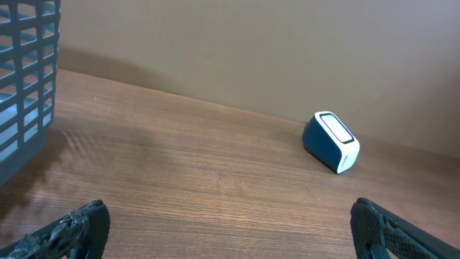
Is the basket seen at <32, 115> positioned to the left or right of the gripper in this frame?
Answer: Going by the photo, left.
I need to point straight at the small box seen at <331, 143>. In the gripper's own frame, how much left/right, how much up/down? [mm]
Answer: The gripper should go 212 millimetres to the right and 168 millimetres down.
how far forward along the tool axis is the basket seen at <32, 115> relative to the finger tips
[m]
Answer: About 0.179 metres, forward only.
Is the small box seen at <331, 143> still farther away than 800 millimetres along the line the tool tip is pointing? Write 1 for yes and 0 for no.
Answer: 0
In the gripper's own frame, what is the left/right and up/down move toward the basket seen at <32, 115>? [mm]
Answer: The sideways and vertical offset from the gripper's axis to the basket seen at <32, 115> is 231 millimetres to the left and 32 millimetres down.
